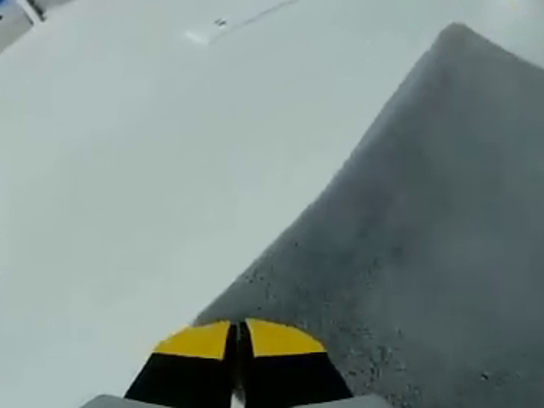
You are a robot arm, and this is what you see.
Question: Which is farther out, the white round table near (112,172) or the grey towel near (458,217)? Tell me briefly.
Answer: The white round table is further.

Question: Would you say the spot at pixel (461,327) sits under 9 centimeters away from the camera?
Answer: No.

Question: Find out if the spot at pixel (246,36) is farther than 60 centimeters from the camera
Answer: No.

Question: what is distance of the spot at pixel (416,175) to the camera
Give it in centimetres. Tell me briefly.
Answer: Roughly 17.2 centimeters.

